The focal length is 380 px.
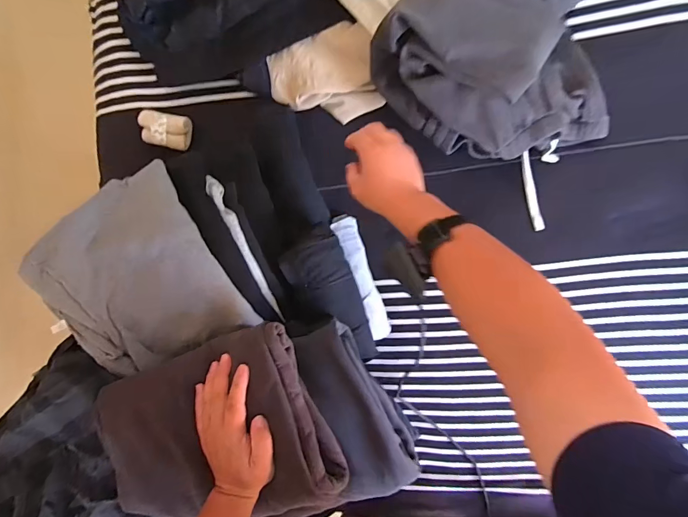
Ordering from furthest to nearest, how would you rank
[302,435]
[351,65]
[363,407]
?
[351,65], [363,407], [302,435]

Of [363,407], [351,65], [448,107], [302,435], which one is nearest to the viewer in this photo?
[302,435]

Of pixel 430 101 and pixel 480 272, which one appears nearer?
pixel 480 272

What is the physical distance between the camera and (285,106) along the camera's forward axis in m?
0.696

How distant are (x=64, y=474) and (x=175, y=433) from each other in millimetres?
167

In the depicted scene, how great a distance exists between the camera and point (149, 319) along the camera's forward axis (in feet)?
1.681

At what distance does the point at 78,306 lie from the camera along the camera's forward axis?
481mm

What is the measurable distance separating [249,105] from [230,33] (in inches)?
4.93

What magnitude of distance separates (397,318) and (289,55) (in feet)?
1.619

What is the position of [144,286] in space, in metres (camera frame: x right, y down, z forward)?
(-0.273, 0.039, 0.510)

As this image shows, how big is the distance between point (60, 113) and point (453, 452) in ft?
5.778

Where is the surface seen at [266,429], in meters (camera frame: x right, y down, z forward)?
(-0.094, 0.206, 0.442)

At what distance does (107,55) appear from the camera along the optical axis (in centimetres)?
74.6

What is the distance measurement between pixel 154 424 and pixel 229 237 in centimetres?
26.1

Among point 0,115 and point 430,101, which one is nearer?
point 430,101

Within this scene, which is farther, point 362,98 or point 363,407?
point 362,98

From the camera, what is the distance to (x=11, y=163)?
4.389ft

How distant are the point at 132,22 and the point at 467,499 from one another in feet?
3.574

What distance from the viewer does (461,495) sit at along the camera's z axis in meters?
0.732

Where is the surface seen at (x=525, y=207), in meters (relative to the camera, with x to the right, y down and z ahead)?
(0.300, -0.083, 0.648)

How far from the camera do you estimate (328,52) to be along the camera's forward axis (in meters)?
0.655

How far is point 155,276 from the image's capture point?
512mm

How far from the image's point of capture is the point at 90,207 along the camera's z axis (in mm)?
493
